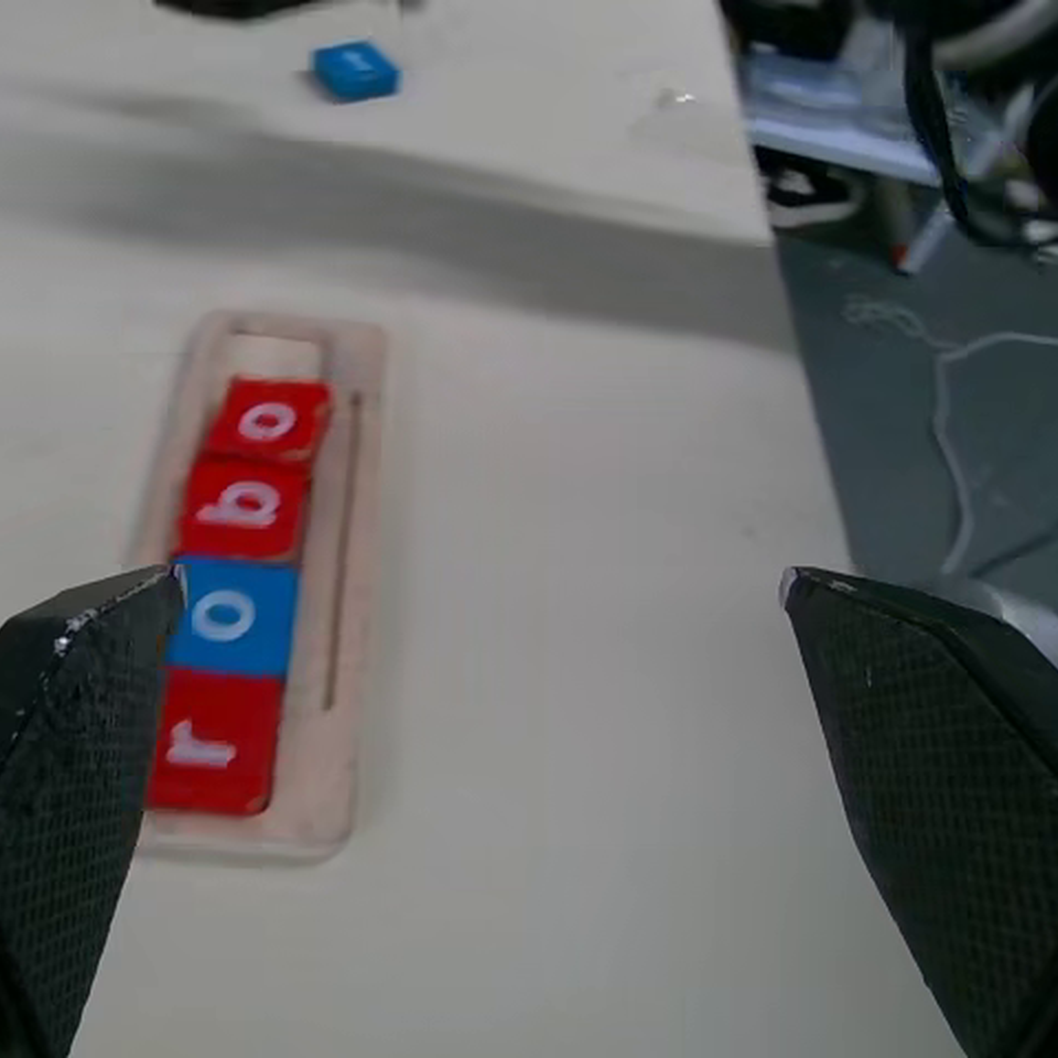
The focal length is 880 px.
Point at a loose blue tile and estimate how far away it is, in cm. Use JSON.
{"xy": [353, 67], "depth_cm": 35.8}
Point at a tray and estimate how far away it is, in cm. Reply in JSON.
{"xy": [349, 730], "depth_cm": 19.8}
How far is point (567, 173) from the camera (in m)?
0.358
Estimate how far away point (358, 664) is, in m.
0.208
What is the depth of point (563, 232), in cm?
33.3
